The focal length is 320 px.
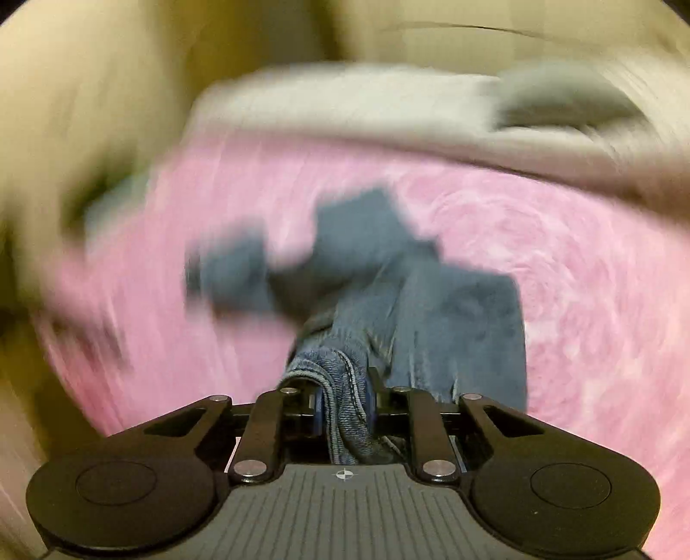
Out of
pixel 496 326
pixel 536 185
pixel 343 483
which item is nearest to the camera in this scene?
pixel 343 483

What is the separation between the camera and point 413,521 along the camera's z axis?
0.04 metres

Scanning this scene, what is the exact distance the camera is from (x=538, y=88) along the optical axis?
0.51 meters

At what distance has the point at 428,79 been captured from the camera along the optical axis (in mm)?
876

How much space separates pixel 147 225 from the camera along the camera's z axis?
2.523 feet

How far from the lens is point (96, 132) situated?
1.21 meters

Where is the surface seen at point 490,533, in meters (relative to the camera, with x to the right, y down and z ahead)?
(0.025, 0.038, 0.039)

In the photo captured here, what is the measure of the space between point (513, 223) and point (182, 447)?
1.908 ft

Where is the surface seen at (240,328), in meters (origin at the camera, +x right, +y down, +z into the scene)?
(-0.142, 0.040, 0.452)

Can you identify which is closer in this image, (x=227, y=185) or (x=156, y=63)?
(x=227, y=185)

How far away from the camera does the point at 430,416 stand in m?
0.08

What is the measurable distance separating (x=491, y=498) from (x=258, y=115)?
1.09 metres

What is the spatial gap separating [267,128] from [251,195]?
30.4 cm

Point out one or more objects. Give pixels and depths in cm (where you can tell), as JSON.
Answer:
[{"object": "jeans", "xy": [388, 275]}, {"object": "grey cushion", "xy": [561, 99], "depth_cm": 48.5}]

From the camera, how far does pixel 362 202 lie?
614mm

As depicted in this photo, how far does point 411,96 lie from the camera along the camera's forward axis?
761mm

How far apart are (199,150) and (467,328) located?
112.2 cm

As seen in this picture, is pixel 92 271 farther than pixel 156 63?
No
